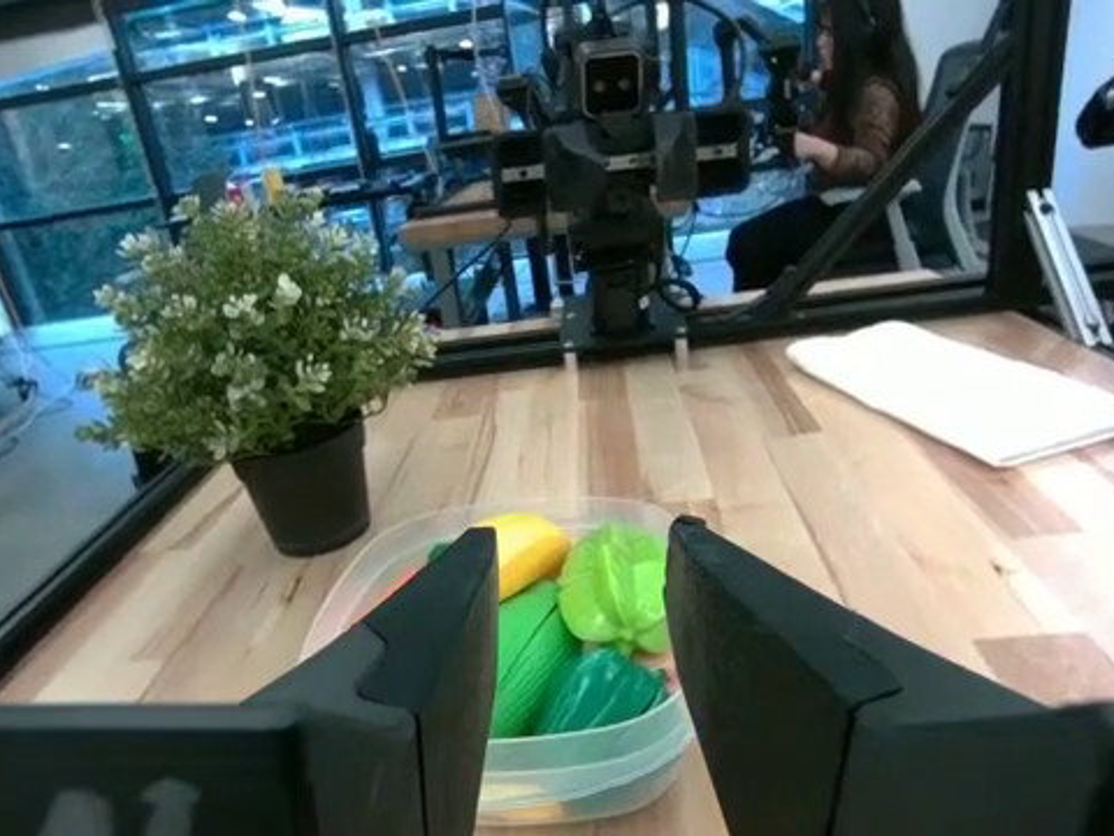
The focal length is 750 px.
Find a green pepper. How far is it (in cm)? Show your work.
Pixel: (604, 686)
Opposite edges: (548, 695), (663, 679)
Size in pixels = √((663 - 548)² + (695 - 679)²) = 116 px
Real size ≈ 4.2 cm
Depth = focal length · real size / size in pixels = 750 · 4.2 / 116 = 27.2 cm
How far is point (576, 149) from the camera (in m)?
0.518
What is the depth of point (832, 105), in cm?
216.7
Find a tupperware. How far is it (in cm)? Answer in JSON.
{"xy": [579, 776], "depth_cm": 24.2}
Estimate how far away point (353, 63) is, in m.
3.649
